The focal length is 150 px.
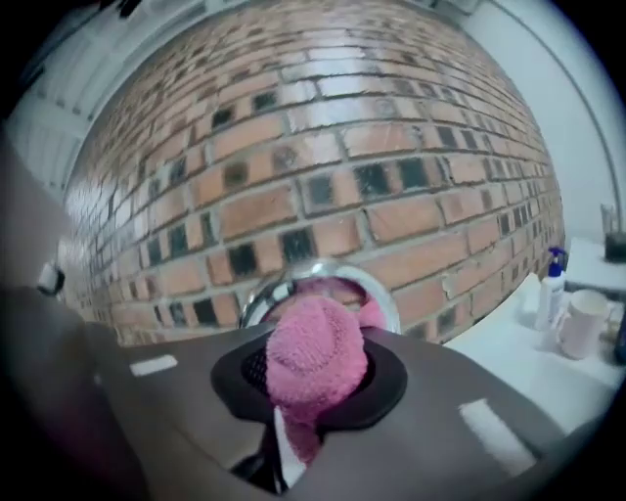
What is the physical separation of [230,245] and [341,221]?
0.500 ft

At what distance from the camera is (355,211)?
0.180 m

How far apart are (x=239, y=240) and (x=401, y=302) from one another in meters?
0.245

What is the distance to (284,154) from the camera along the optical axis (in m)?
0.176

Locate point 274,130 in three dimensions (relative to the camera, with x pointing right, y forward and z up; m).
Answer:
(-0.056, 0.174, 0.167)

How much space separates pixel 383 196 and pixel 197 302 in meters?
0.321

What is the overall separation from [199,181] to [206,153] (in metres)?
0.048

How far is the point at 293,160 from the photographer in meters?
0.177

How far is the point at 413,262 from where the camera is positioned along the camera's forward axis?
0.184m

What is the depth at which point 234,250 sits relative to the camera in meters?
0.187

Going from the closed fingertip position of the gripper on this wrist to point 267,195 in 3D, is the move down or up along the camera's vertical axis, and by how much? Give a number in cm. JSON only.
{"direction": "up", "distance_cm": 12.2}

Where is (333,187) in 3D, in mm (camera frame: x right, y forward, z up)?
(25, 179, 77)

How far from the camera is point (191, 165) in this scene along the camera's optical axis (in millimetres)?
180

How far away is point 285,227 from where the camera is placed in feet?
0.603

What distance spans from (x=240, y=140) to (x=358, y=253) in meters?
0.234

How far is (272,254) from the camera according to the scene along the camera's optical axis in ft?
0.612

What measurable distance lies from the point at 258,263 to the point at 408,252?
20.3 centimetres

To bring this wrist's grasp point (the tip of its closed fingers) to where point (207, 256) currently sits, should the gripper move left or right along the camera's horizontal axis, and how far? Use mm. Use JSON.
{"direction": "left", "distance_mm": 147}

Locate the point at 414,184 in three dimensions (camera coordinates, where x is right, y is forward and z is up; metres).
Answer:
(0.142, 0.175, 0.090)

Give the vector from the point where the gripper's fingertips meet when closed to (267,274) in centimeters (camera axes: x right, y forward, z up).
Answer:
(-5.4, 8.2, 1.8)

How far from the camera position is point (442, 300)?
0.614 feet

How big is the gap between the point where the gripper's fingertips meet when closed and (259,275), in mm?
106
